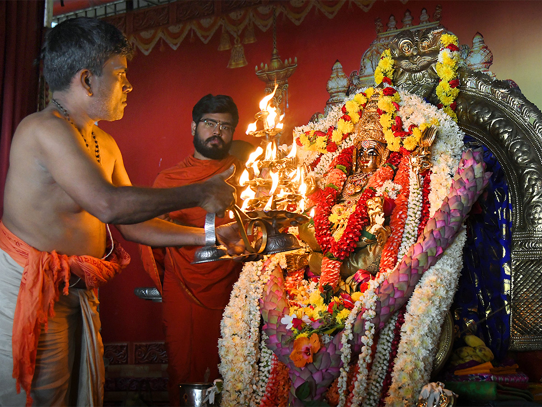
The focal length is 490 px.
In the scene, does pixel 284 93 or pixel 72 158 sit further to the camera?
pixel 284 93

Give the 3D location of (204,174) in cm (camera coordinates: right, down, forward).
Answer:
(-59, -25, 438)

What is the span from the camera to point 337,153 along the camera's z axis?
3.83 metres

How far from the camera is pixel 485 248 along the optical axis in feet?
11.1

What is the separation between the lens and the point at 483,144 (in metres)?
3.50

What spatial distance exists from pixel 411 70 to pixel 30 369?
311 cm

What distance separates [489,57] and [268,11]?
81.0 inches

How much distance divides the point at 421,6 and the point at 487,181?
5.64ft

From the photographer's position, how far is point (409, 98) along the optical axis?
352 centimetres

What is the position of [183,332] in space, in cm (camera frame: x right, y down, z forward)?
(-73, 107, 411)

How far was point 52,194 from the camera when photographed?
2172mm

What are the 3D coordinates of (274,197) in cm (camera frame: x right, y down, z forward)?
(2, -3, 212)

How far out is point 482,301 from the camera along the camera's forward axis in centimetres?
335

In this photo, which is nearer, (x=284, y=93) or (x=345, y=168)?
(x=345, y=168)

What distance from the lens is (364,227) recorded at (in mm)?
3262

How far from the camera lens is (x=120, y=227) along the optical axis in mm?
2539

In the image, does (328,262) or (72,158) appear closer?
(72,158)

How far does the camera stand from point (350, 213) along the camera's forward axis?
3.37m

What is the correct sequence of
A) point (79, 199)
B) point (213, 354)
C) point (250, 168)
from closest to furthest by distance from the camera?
1. point (79, 199)
2. point (250, 168)
3. point (213, 354)

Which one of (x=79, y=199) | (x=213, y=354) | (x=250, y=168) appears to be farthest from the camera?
(x=213, y=354)

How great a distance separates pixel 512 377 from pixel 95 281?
2477 mm

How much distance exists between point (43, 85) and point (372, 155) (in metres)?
3.72

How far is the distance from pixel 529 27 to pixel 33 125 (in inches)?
135
